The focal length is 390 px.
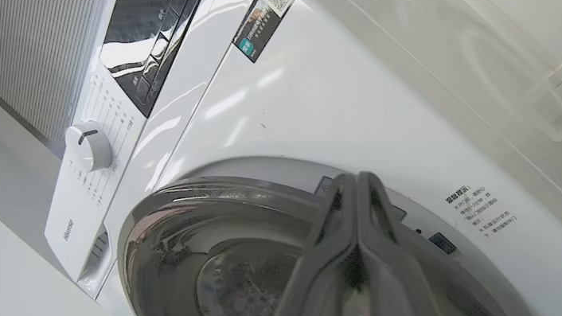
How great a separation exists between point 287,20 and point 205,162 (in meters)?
0.147

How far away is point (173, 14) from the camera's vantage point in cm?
31.3

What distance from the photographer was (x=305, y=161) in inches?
11.69

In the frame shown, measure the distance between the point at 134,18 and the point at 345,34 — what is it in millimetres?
188

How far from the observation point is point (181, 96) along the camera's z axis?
0.338 meters

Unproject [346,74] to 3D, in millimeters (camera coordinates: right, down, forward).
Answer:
(43, -55, 255)

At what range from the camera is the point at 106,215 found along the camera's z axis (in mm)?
487

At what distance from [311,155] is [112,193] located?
26.4 cm

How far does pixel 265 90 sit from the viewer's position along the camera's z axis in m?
0.290

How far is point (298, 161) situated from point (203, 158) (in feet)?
0.306

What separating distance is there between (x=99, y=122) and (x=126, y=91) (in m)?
0.061

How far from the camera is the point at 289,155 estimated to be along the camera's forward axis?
302 millimetres

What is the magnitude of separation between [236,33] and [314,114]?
8.0cm

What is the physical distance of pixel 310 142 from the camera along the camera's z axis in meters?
0.288

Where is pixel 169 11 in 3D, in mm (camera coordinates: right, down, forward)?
(-84, -112, 314)

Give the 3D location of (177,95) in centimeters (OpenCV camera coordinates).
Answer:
(-8.5, -5.2, 33.9)

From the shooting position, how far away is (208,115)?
1.075ft

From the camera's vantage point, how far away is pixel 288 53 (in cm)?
27.0
